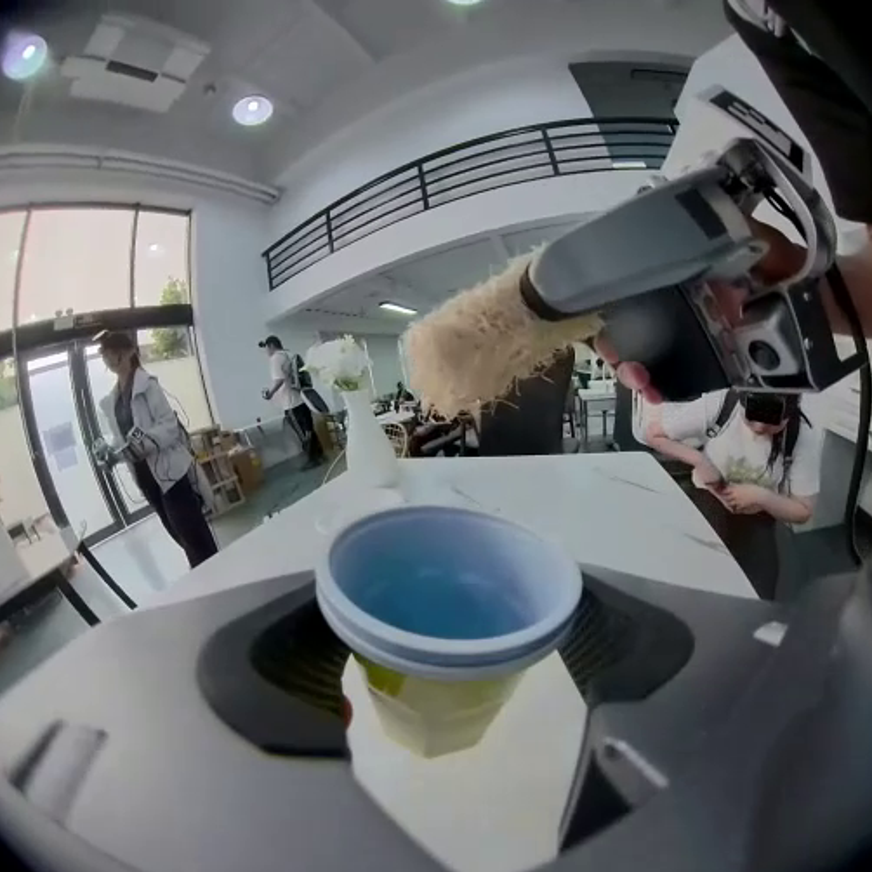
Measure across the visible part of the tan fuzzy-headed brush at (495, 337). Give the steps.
Actual size ≈ 3.9 cm
Edge pixels: (465, 291), (523, 378)
Size in pixels = √((523 − 465)² + (378 − 291)²) = 105 px
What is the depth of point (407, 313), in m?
4.958
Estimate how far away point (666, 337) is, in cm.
9.3
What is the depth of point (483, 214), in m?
2.275
